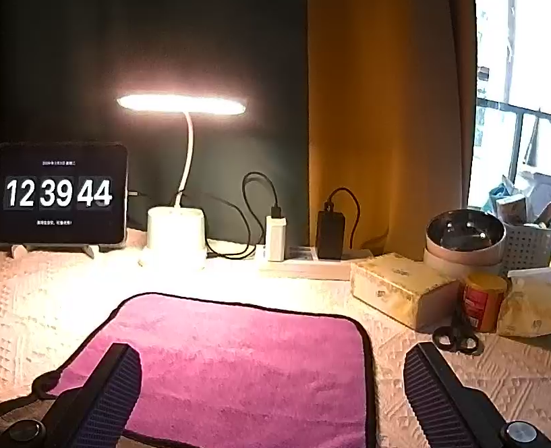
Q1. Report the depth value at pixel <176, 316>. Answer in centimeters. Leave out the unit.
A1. 47.6

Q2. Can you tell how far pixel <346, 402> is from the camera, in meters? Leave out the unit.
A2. 0.346

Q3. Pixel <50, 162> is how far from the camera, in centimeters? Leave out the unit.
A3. 63.3

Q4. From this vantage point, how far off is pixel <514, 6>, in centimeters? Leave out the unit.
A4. 190.0

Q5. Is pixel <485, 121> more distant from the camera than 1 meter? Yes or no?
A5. Yes.

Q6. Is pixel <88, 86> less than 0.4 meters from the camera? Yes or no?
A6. No.

